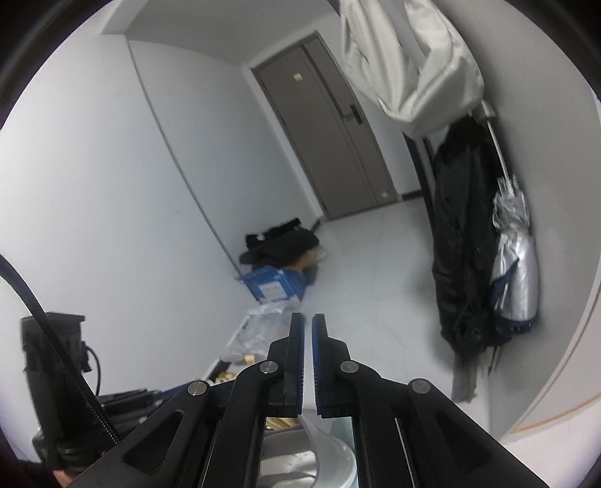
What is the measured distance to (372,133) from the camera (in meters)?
1.948

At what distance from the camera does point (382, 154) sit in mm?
2037

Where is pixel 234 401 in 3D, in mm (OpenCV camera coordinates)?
(-23, 45, 61)

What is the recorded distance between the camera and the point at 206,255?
48.94 inches

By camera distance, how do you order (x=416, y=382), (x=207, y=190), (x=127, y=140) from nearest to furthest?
(x=416, y=382) → (x=127, y=140) → (x=207, y=190)

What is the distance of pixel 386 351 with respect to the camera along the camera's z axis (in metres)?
0.859

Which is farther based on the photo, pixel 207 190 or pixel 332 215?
pixel 332 215

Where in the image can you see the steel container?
[289,466]

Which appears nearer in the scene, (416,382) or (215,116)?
(416,382)

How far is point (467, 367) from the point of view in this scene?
0.595m

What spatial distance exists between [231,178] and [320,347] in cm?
167.4

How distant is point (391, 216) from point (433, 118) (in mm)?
1889

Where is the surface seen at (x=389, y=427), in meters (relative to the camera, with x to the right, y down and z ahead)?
(0.023, 0.048, 0.050)

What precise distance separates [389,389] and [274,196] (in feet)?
6.651

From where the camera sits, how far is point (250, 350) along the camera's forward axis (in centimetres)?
100.1

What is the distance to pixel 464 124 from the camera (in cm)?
24.0

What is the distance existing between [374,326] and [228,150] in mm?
1568

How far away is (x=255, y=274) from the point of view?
4.402 feet
